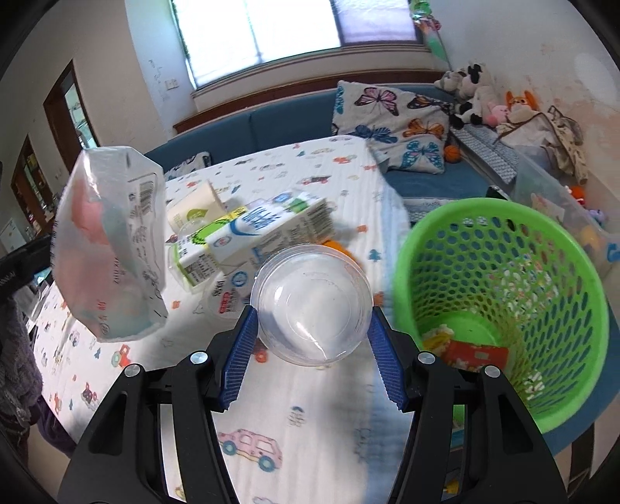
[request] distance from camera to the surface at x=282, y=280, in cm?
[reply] 11.8 centimeters.
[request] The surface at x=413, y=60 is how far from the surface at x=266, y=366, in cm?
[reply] Straight line: 212.2 centimeters.
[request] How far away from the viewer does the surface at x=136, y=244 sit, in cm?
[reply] Roughly 12.9 centimeters from the viewpoint.
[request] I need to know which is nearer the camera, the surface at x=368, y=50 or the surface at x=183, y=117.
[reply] The surface at x=368, y=50 is nearer.
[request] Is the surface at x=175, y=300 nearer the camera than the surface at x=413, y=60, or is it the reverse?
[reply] The surface at x=175, y=300 is closer to the camera.
